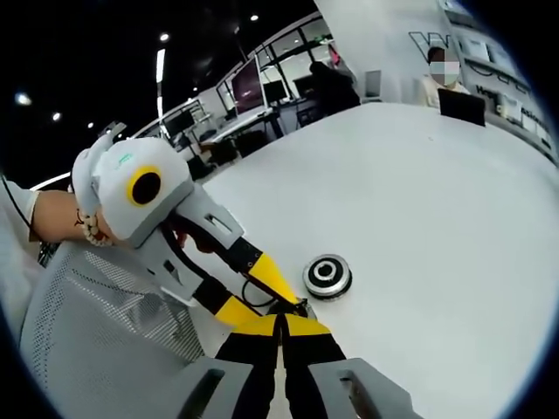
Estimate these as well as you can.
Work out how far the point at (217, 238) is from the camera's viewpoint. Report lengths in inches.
about 5.5 inches
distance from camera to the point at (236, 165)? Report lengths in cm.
about 55.7 centimeters
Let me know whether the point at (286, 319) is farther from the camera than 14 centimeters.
no
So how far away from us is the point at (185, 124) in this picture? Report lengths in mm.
about 2751 millimeters
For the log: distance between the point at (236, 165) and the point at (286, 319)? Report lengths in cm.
about 54.1 centimeters
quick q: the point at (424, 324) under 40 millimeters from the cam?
no
